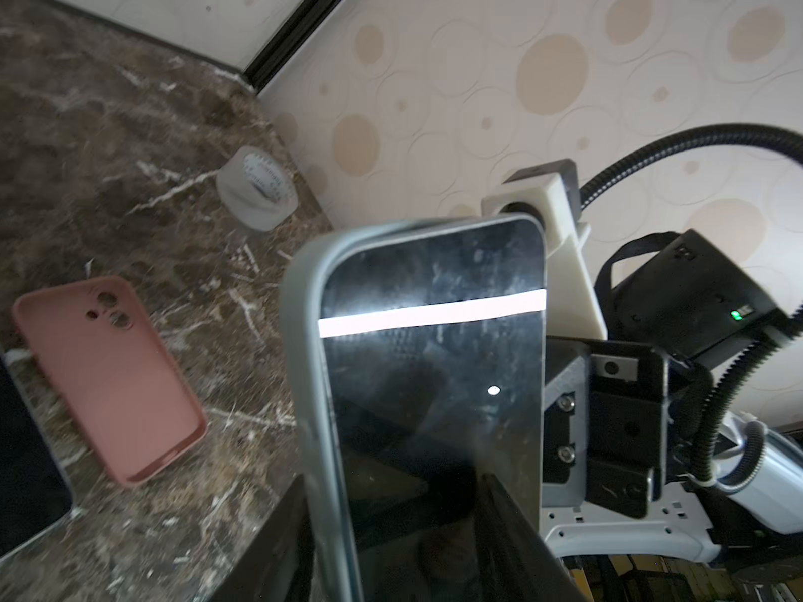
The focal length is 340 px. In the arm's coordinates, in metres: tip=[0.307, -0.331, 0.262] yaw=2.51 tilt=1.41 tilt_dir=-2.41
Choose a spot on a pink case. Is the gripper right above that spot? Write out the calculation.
Pink case: at (110, 376)
Spot straight below the gripper: (64, 601)
Error right in the picture: about -0.049 m (as if seen from straight overhead; perspective puts the point's pixel right of the landing spot)
Error up in the picture: about 0.121 m
Picture right, in the arm's axes = (cos(yaw), sin(yaw)) = (cos(2.51), sin(2.51)) = (-0.807, 0.590)
Picture up, in the arm's axes = (-sin(yaw), cos(yaw)) = (-0.590, -0.807)
Move = error right * picture right + error up * picture up = -0.049 * (-0.807, 0.590) + 0.121 * (-0.590, -0.807) = (-0.032, -0.127) m
Target = tip + move = (0.307, -0.331) + (-0.032, -0.127) = (0.275, -0.458) m
Distance to move = sqrt((-0.032)^2 + (-0.127)^2) = 0.131 m
Lined up (within 0.02 m)? 0.131 >= 0.02, so no
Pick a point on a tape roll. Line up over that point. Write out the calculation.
Tape roll: at (256, 195)
Spot straight below the gripper: (64, 601)
Error right in the picture: about -0.038 m (as if seen from straight overhead; perspective puts the point's pixel right of the landing spot)
Error up in the picture: about 0.367 m
Picture right, in the arm's axes = (cos(yaw), sin(yaw)) = (cos(2.51), sin(2.51)) = (-0.807, 0.590)
Picture up, in the arm's axes = (-sin(yaw), cos(yaw)) = (-0.590, -0.807)
Move = error right * picture right + error up * picture up = -0.038 * (-0.807, 0.590) + 0.367 * (-0.590, -0.807) = (-0.186, -0.319) m
Target = tip + move = (0.307, -0.331) + (-0.186, -0.319) = (0.121, -0.650) m
Distance to move = sqrt((-0.186)^2 + (-0.319)^2) = 0.369 m
Lined up before moving (within 0.02 m)? 0.369 >= 0.02, so no
